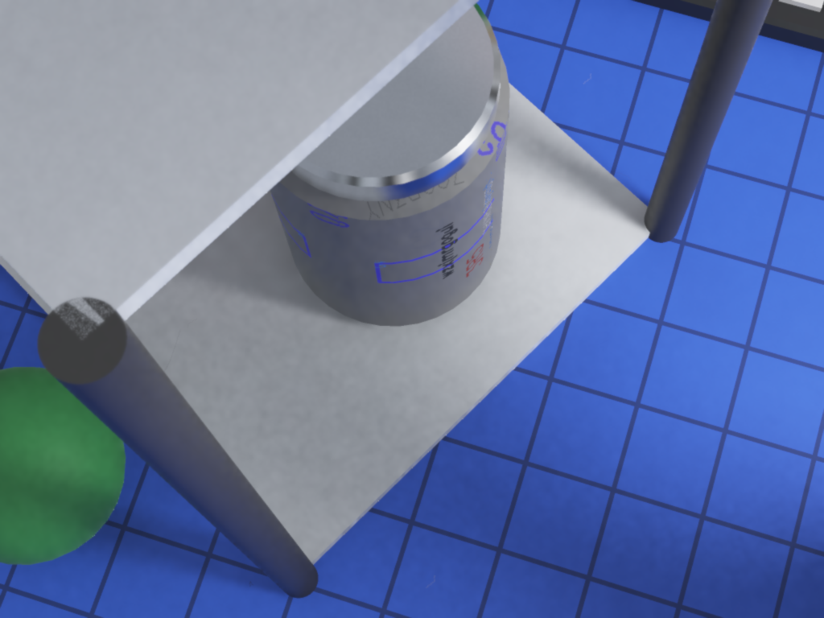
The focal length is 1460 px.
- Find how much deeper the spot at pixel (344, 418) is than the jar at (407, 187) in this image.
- 4.5 inches
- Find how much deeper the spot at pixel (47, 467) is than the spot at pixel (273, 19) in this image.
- 9.1 inches
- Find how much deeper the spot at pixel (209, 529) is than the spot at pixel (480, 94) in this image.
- 4.3 inches
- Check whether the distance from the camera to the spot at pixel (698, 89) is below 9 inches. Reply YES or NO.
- NO
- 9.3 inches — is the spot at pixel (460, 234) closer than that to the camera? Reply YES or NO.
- NO
